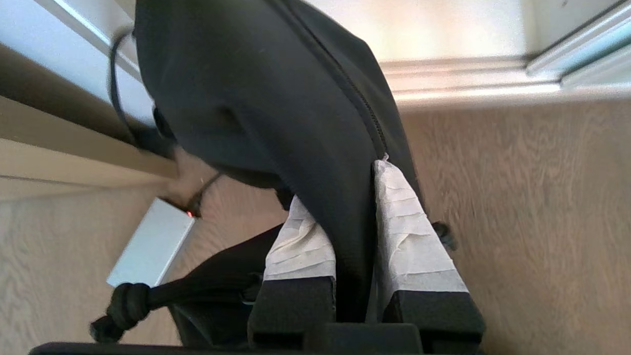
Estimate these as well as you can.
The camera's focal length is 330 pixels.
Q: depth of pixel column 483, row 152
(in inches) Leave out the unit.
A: 34.7
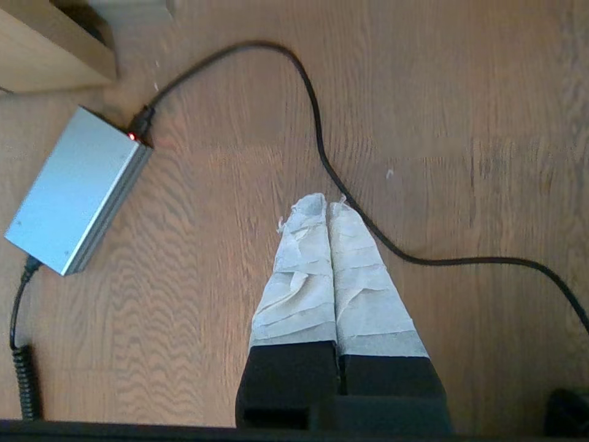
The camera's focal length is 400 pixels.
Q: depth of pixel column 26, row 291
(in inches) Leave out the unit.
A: 24.1
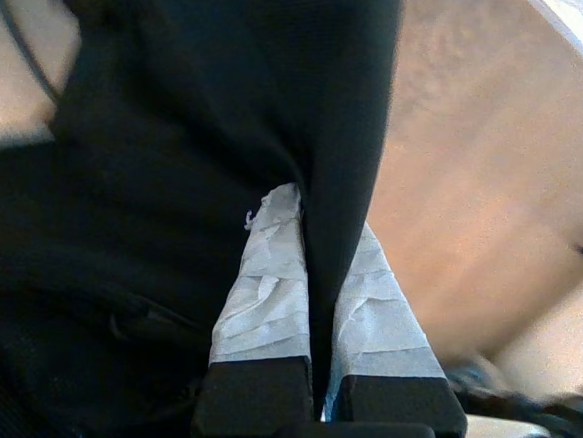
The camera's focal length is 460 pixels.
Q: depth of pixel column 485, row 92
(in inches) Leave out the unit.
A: 38.2
